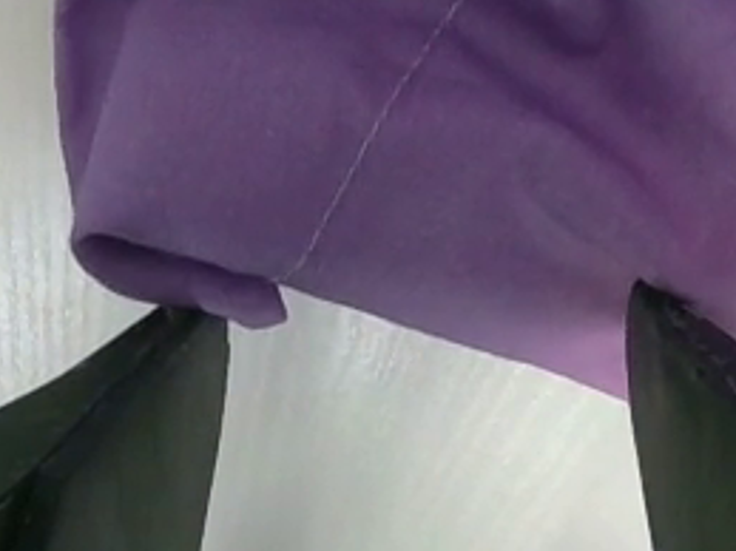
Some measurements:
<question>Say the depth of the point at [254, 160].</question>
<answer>Roughly 14 centimeters.</answer>
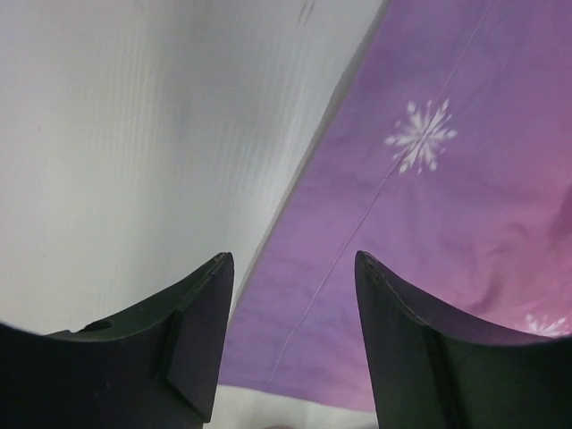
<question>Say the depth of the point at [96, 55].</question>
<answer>Roughly 17 centimeters.</answer>
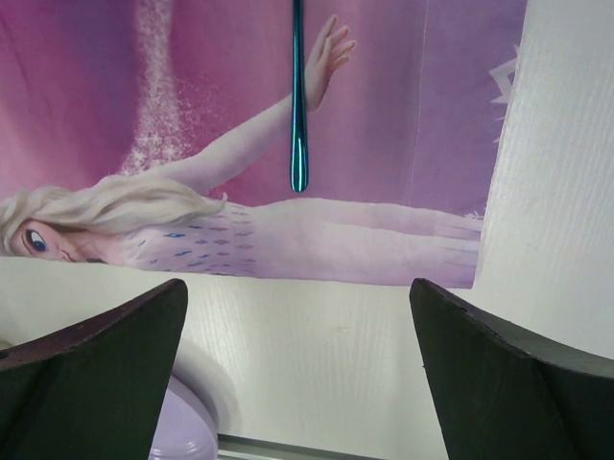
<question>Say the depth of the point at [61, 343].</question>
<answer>Roughly 8 centimeters.</answer>
